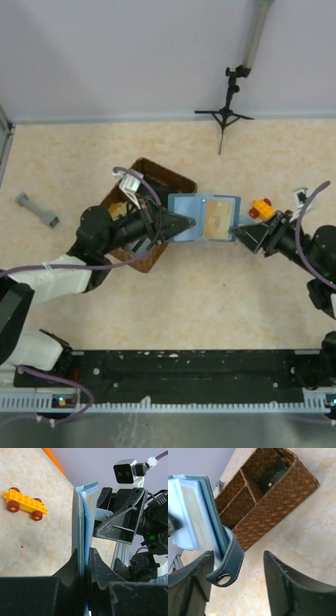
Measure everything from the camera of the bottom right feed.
Q1. The snap at <224, 580> left of the gripper? (yes/no)
A1. yes

